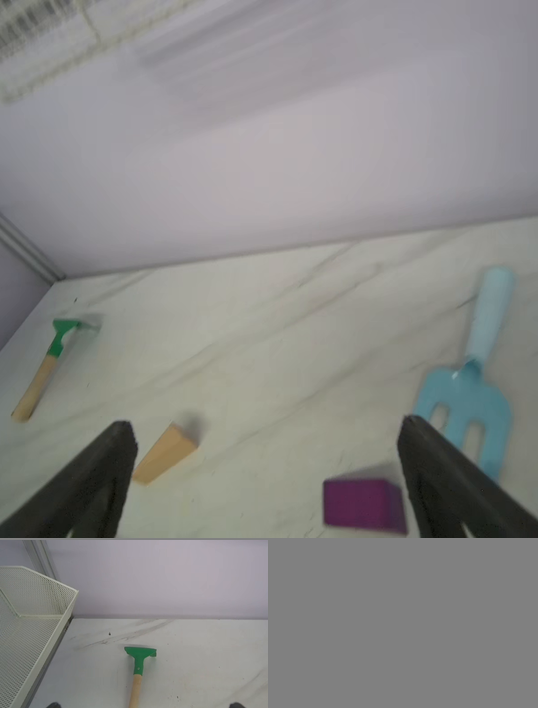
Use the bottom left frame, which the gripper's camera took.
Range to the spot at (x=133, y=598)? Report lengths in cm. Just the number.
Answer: 50.6
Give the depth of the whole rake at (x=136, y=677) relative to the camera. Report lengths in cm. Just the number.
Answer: 34.3
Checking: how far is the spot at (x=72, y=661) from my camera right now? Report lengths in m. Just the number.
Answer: 0.422
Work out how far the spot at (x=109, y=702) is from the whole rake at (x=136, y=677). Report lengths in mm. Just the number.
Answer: 72
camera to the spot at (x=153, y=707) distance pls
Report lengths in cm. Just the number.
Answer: 33.0
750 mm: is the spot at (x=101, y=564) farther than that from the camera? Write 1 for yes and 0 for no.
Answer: 0
